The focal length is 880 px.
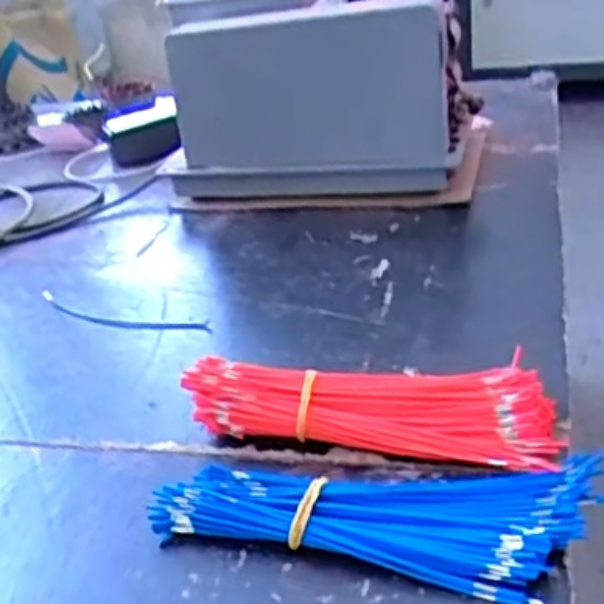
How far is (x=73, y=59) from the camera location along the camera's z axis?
2.49m

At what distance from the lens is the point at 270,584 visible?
1.632 feet

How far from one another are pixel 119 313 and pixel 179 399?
0.646 feet

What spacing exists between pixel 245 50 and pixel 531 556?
724 mm

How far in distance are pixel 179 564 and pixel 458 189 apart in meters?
0.57

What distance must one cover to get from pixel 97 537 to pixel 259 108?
717 millimetres

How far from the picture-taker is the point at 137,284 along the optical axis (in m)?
0.88

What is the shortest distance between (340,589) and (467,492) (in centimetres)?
9.8

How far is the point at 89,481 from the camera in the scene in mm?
605

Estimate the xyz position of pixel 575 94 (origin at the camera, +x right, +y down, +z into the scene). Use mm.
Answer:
(718, -546, 2329)

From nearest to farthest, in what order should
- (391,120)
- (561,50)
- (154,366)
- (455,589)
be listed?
1. (455,589)
2. (154,366)
3. (391,120)
4. (561,50)

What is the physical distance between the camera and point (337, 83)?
3.498 ft

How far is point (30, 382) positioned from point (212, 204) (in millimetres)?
357

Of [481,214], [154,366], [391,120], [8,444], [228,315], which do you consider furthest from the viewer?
[391,120]

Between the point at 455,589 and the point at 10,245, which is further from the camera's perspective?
the point at 10,245

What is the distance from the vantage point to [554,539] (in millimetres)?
479

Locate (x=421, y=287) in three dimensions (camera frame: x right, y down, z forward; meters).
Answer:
(0.107, -0.013, 0.796)

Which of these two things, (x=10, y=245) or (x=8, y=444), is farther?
(x=10, y=245)

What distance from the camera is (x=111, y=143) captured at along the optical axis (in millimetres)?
1216

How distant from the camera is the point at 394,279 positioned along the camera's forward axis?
31.73 inches

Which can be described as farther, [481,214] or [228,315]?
[481,214]

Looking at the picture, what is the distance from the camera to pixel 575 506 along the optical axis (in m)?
0.50

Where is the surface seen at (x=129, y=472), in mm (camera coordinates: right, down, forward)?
(-118, 117, 606)
